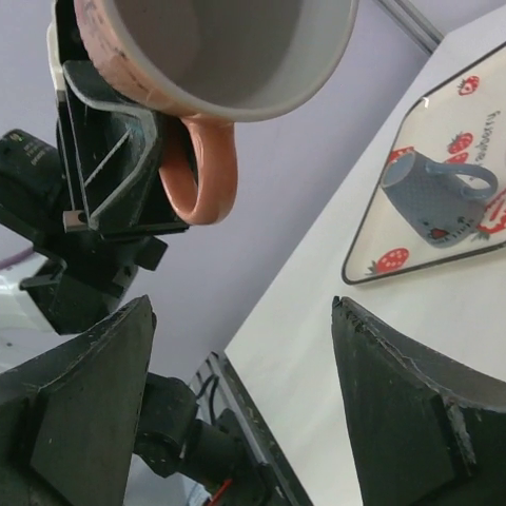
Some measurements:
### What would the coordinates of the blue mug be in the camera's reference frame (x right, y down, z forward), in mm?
(179, -51, 427)

